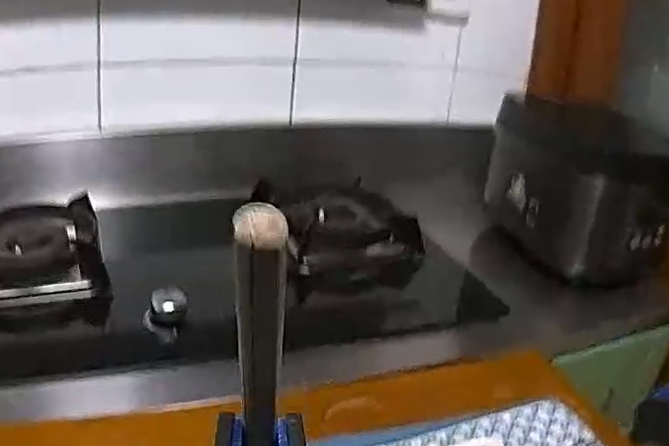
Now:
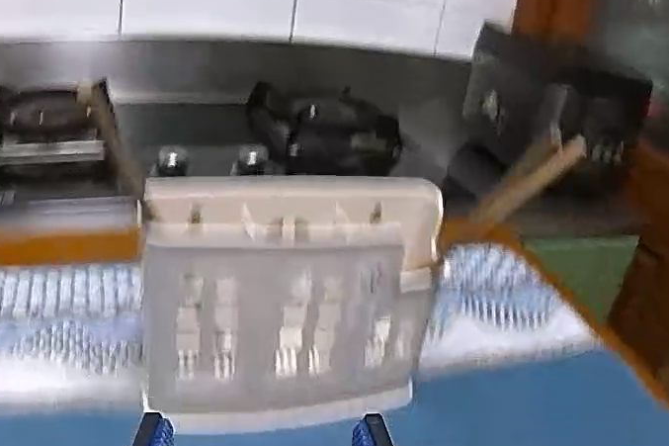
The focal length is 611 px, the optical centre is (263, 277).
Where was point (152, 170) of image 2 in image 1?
[146, 316]
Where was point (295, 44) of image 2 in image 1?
[296, 126]
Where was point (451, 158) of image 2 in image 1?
[471, 246]
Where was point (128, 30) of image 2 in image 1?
[110, 125]
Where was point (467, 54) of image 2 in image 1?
[484, 123]
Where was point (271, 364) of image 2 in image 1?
out of view
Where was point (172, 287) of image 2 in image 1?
out of view
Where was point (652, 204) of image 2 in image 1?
out of view
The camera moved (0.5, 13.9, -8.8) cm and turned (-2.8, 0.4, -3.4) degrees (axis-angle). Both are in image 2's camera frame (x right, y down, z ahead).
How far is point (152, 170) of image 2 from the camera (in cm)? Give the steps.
Same point in image 1: (146, 316)
Lens distortion: small
Without the rotation = (146, 316) rotated by (2.8, -0.4, 3.4) degrees = (141, 279)
Parallax in y = 279 - 170 = 109 px
Pixels from centre = 279 - 277 = 2 px
Depth = (focal length × move down - pixels from centre × move ahead) / parallax = (611 × 13.9 - 2 × (-8.8)) / 109 = (8492.9 - (-17.6)) / 109 = 8510.5 / 109 = 78.1 cm
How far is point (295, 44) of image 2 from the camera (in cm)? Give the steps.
Same point in image 1: (296, 126)
Lens distortion: too large to triangulate
Depth ≈ 109.9 cm
